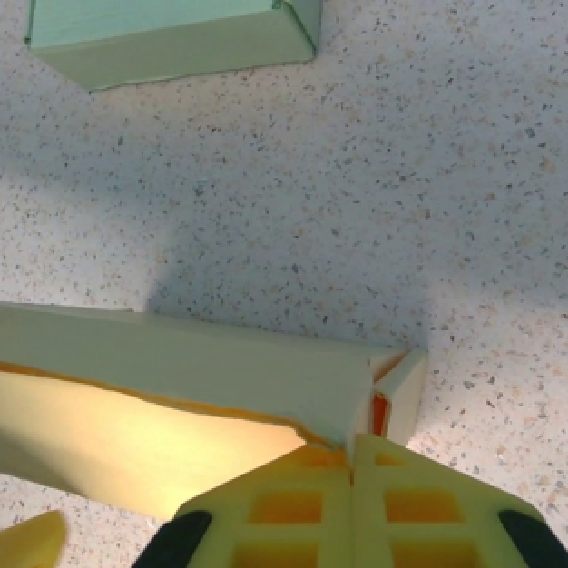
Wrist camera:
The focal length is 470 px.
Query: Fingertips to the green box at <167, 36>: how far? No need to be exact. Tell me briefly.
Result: The green box at <167, 36> sits 22 centimeters from the gripper's fingertips.
